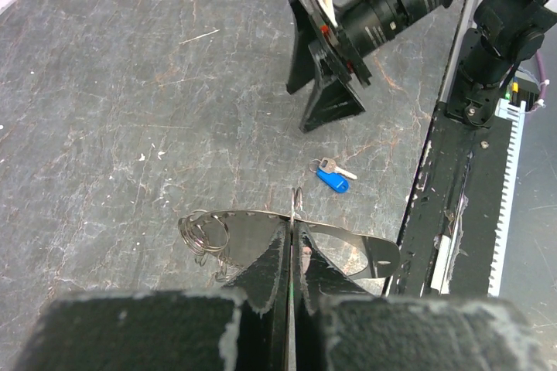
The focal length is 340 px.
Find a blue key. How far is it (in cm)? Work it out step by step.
Location: (333, 178)
Edges: (323, 171), (346, 190)
Size in pixels = √((346 - 323)² + (190 - 171)²) = 30 px
Actual size ≈ 4.0 cm
Distance from the camera = focal length × actual size / size in pixels = 340 × 4.0 / 30 = 45.3 cm
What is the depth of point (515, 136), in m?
0.49
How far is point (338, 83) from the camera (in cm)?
34.3
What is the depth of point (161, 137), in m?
0.46
